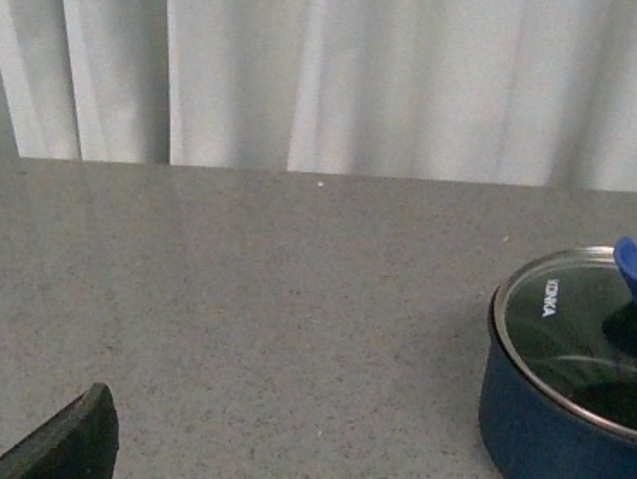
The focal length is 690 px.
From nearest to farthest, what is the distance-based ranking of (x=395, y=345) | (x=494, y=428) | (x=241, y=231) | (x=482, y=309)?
(x=494, y=428), (x=395, y=345), (x=482, y=309), (x=241, y=231)

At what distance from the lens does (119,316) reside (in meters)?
0.52

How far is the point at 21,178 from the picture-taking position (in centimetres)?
73.9

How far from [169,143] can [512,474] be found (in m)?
0.53

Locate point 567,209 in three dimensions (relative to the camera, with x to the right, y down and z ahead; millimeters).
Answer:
(250, -30, 690)

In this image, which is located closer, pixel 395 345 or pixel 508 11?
pixel 395 345

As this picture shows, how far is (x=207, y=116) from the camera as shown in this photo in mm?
719

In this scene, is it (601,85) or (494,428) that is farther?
(601,85)

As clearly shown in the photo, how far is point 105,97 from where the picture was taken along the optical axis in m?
0.71

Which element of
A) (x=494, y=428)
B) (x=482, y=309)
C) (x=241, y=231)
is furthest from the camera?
(x=241, y=231)

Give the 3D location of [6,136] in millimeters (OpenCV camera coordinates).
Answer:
(-352, -115, 777)

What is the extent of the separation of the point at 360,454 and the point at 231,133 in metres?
0.43

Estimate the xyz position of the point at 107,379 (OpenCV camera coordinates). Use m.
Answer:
(-0.141, 0.094, 0.456)

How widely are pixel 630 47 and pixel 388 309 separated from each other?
0.37m

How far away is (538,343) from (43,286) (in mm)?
390

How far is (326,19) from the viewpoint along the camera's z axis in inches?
25.56

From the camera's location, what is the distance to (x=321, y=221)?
0.66 metres

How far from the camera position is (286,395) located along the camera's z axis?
1.459ft

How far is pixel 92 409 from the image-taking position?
0.09 meters

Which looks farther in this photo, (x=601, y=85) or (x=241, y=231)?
(x=601, y=85)

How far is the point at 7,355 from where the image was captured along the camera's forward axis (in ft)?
1.57

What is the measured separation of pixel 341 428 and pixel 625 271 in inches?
7.39

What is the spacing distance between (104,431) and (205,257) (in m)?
0.51
